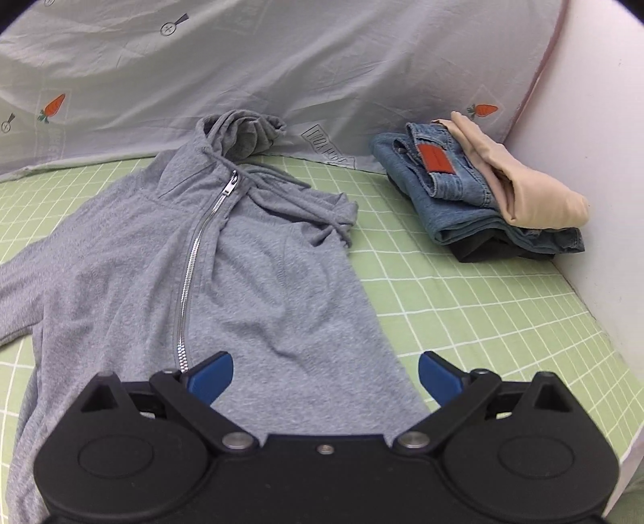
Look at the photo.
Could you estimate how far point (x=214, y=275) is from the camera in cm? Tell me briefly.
26.4 cm or so.
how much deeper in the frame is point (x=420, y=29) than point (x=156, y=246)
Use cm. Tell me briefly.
9.2 cm more distance.
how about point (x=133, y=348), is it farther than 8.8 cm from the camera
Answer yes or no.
yes
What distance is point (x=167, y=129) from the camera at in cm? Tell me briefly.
About 44.7 cm from the camera.
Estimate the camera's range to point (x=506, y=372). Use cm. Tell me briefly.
Estimated at 26.5 cm.
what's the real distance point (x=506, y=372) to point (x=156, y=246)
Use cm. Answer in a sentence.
My estimate is 38.2 cm.
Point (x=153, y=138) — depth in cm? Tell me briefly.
Roughly 44.4 cm.
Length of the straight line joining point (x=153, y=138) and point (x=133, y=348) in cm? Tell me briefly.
About 44.0 cm, straight-line.
